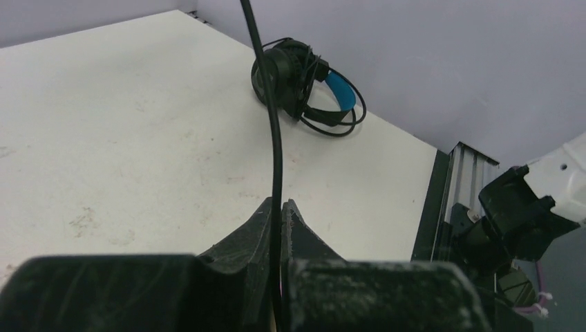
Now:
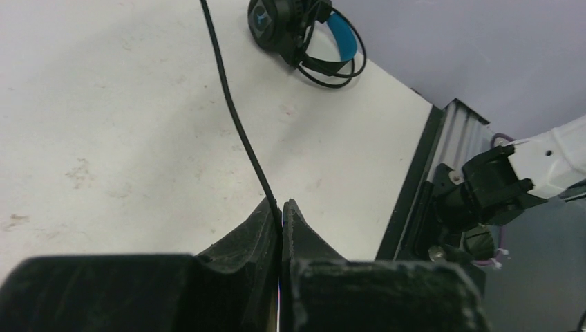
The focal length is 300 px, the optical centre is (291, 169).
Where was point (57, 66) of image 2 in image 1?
[75, 125]
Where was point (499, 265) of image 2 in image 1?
[545, 312]
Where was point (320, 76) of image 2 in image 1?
[324, 126]
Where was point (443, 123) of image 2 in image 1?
[452, 166]
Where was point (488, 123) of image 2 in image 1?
[497, 163]
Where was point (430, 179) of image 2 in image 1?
[447, 220]
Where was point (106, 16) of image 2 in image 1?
[123, 84]
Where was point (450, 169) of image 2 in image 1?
[467, 209]
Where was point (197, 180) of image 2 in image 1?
[202, 226]
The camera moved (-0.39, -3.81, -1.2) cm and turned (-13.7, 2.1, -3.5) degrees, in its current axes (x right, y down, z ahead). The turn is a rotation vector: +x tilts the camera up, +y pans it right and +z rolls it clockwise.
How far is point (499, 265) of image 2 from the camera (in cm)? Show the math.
Match in image 1: (545, 312)
Lens distortion: small
With the camera's turn undone = (545, 312) rotated by (13.7, -2.1, 3.5) degrees = (501, 242)
Disparity in y = 242 - 265 = -23 px
Pixels from centre = 242 - 169 = 73 px
Depth = (focal length * move down - pixels from centre * move ahead) / disparity = (300 * (-3.81) - 73 * (-1.2)) / (-23) = (-1143 - (-87.6)) / (-23) = -1055.4 / (-23) = 45.9 cm
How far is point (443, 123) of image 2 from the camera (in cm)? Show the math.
Match in image 1: (452, 166)
Lens distortion: small
With the camera's turn undone = (452, 166) rotated by (13.7, -2.1, 3.5) degrees = (444, 103)
Disparity in y = 103 - 123 = -20 px
Pixels from centre = 103 - 169 = -66 px
Depth = (focal length * move down - pixels from centre * move ahead) / disparity = (300 * (-3.81) - (-66) * (-1.2)) / (-20) = (-1143 - 79.2) / (-20) = -1222.2 / (-20) = 61.1 cm
